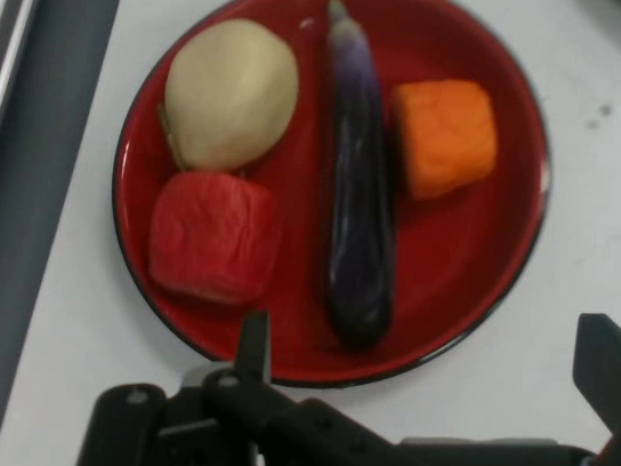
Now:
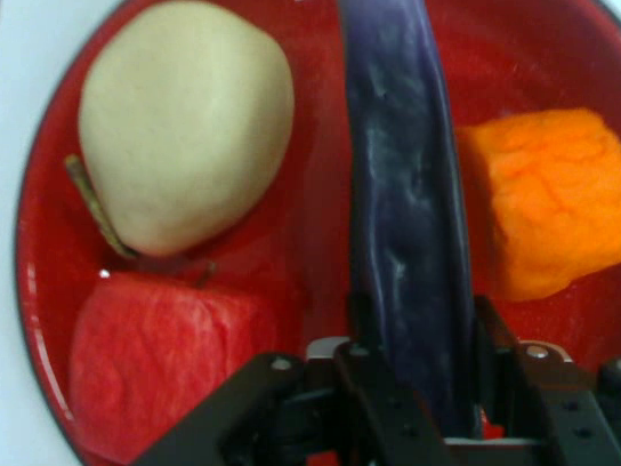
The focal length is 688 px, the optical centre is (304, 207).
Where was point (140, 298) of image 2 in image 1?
[198, 180]
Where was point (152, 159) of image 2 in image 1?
[209, 100]
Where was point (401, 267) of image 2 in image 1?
[346, 125]
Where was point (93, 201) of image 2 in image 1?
[169, 134]
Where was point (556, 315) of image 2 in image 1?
[462, 220]
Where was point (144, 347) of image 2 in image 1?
[199, 207]
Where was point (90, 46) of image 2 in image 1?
[173, 48]
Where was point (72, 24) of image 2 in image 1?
[156, 49]
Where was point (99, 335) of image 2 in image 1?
[172, 202]
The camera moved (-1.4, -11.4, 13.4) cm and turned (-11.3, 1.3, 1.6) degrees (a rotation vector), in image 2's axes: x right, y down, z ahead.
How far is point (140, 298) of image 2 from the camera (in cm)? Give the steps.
In image 1: (198, 180)
Lens distortion: small
Corrected for the turn = (198, 180) rotated by (11.3, -1.3, -1.6) degrees = (176, 44)
Shift in y = 44 - 298 = -254 px
Pixels from centre = 44 - 207 = -163 px
Depth = (focal length * move down - pixels from centre * move ahead) / shift = (688 * (-11.4) - (-163) * 13.4) / (-254) = (-7843.2 - (-2184.2)) / (-254) = -5659 / (-254) = 22.3 cm
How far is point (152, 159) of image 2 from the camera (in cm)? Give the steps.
In image 1: (209, 100)
Lens distortion: small
Corrected for the turn = (209, 100) rotated by (11.3, -1.3, -1.6) degrees = (183, -43)
Shift in y = -43 - 159 = -202 px
Pixels from centre = -43 - 207 = -250 px
Depth = (focal length * move down - pixels from centre * move ahead) / shift = (688 * (-11.4) - (-250) * 13.4) / (-202) = (-7843.2 - (-3350)) / (-202) = -4493.2 / (-202) = 22.2 cm
